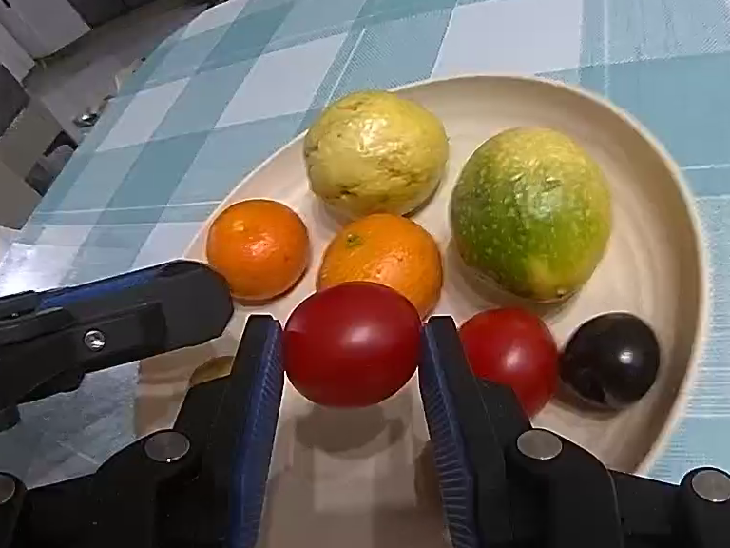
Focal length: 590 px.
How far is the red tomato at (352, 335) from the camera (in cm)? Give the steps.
Actual span ≈ 2.7 cm
Edges: (352, 283), (352, 407)
Span in pixels = 407 - 283 = 124 px
Distance from the camera = focal length * actual span / span in pixels = 590 * 2.7 / 124 = 12.8 cm
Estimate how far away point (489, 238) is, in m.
0.152
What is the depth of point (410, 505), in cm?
14.9
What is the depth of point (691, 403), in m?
0.131
